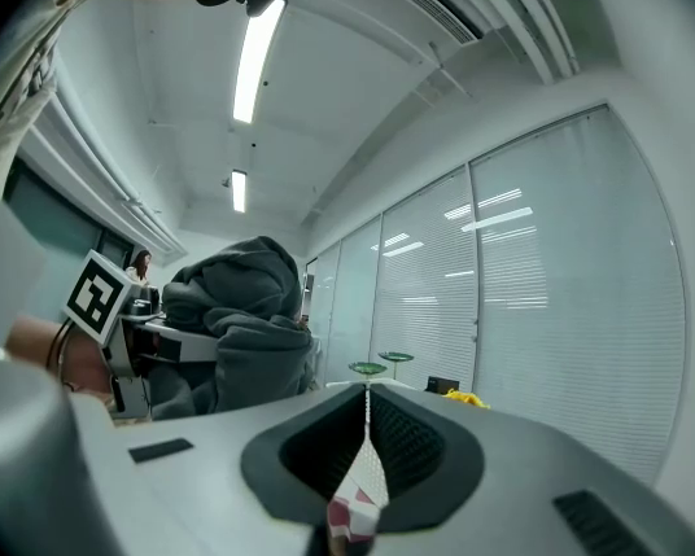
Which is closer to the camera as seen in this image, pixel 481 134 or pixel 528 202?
pixel 528 202

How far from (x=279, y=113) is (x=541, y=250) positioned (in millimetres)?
2879

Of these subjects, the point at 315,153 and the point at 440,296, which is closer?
the point at 440,296

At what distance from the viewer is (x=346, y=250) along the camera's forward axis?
2.810 metres

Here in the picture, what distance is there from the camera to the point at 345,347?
7.521ft

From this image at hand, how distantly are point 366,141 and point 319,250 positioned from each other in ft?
6.995

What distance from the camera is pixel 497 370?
0.822 m

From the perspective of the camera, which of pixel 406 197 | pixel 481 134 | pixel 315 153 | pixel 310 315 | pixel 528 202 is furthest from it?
pixel 310 315

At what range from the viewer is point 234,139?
90.14 inches

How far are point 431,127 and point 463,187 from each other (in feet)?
3.129

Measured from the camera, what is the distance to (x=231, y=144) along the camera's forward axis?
238.0 cm

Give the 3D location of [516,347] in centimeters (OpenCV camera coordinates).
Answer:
(86.4, 35.6, 76.3)

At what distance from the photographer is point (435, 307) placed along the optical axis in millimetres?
1295

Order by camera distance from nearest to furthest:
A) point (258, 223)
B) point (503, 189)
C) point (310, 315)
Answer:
point (503, 189)
point (310, 315)
point (258, 223)

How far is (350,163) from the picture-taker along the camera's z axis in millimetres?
2868

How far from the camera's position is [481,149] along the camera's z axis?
1110 mm

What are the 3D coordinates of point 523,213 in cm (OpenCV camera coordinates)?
(99.0, -38.5, 84.6)

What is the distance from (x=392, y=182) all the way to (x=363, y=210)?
588 millimetres

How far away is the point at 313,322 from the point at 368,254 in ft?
6.226

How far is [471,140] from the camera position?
1.196 m

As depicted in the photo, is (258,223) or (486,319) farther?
(258,223)

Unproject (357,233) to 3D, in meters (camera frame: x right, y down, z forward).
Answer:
(0.129, -0.602, 2.634)

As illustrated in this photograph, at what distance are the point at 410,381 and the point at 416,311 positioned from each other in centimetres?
54.5
